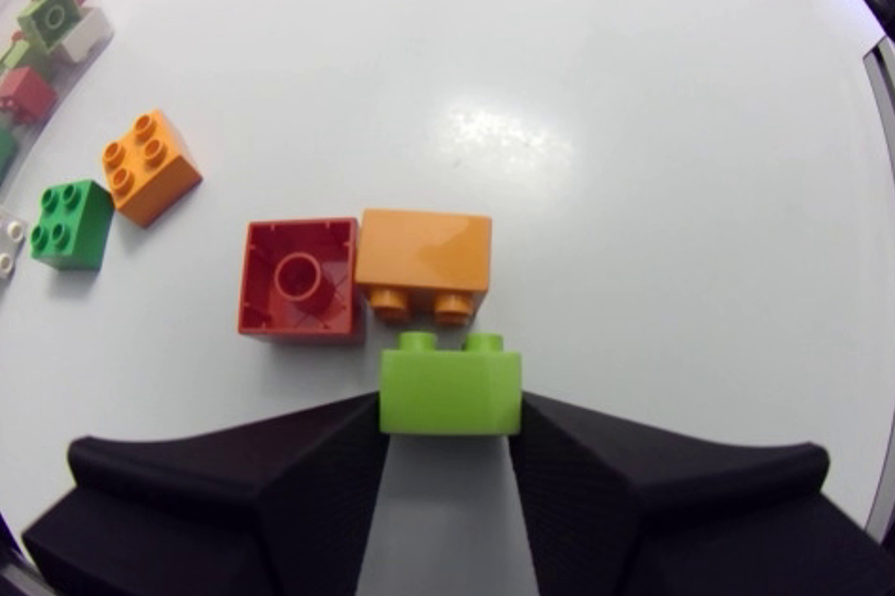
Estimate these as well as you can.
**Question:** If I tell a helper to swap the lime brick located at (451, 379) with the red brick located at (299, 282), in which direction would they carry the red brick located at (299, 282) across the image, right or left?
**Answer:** right

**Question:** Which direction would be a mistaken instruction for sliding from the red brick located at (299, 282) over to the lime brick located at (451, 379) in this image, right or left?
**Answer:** left

